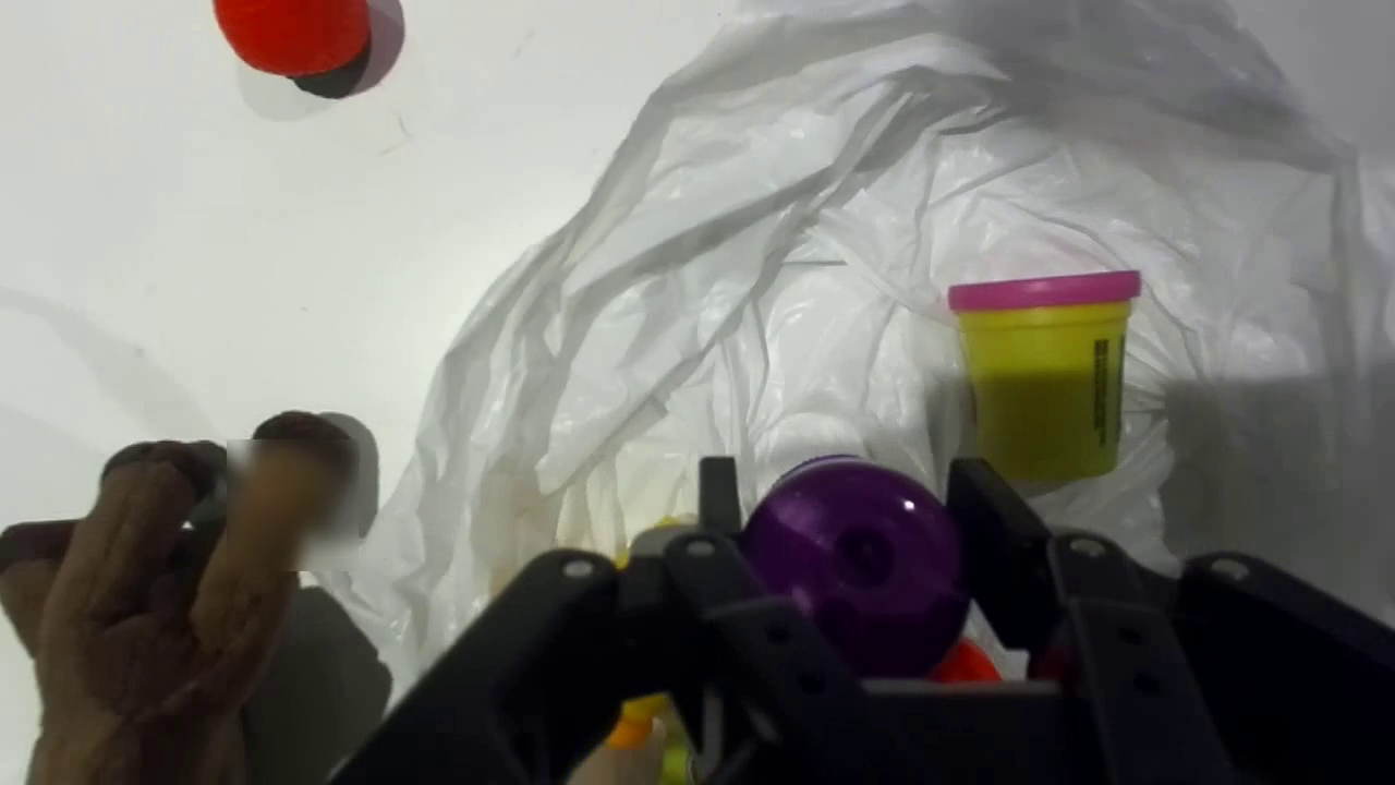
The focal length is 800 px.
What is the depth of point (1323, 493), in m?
0.22
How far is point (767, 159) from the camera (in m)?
0.23
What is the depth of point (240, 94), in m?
0.29
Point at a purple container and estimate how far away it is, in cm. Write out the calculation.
Location: (850, 541)
Edge pixels: (782, 477), (955, 641)
Apparent span = √((955 - 782)² + (641 - 477)²) = 238 px
Actual span ≈ 4.4 cm
Distance from the camera = focal length × actual span / apparent span = 800 × 4.4 / 238 = 14.8 cm
